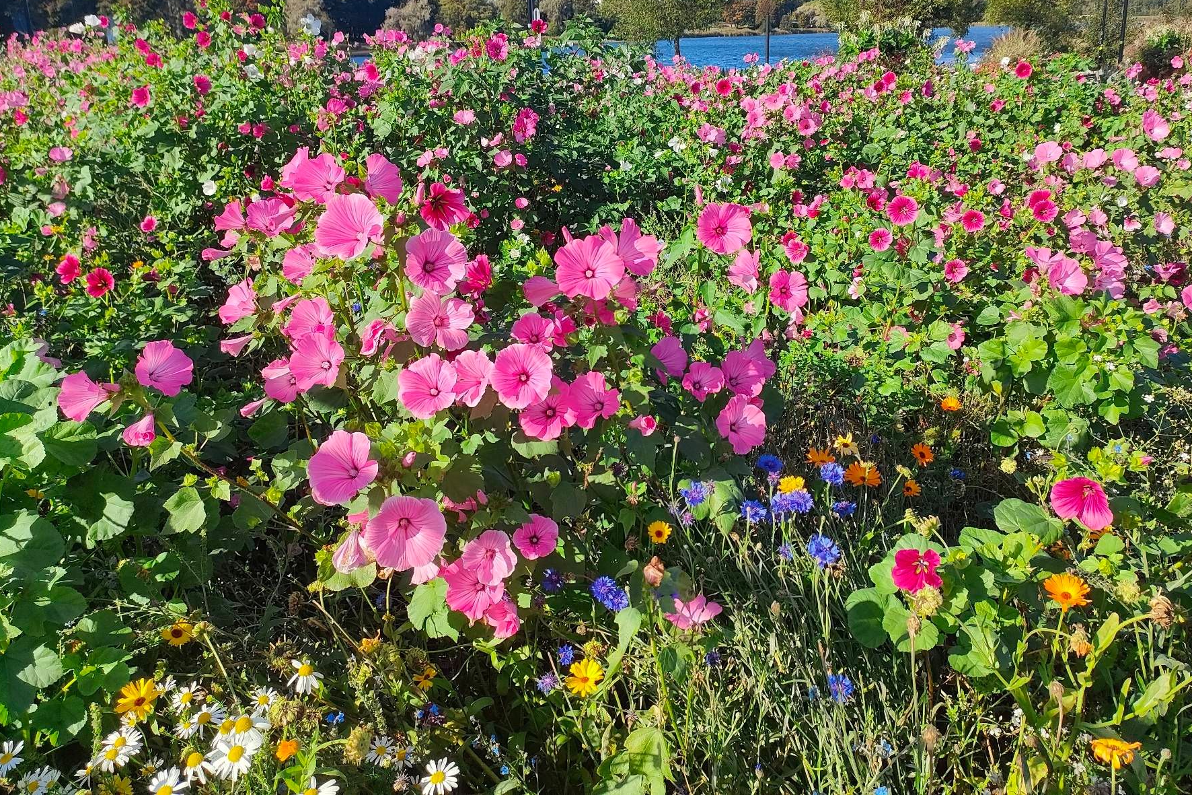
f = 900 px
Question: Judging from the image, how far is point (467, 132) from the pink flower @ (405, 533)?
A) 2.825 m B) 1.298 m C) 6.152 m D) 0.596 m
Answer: D)

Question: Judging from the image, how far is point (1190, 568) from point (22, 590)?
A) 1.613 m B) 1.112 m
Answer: B)

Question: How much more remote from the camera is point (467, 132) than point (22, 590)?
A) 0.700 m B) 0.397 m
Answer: B)

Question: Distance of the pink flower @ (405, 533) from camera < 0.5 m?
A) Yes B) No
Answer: B)

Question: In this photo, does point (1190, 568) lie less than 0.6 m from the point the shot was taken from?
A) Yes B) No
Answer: B)

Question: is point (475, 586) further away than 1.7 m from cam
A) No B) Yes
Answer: A)

